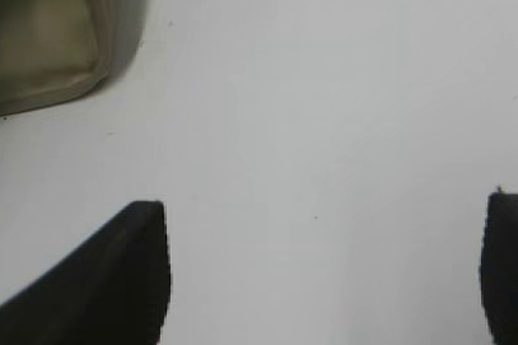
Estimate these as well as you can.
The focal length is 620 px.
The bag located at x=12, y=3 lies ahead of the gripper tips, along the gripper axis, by 12 in.
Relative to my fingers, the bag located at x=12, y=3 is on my left.
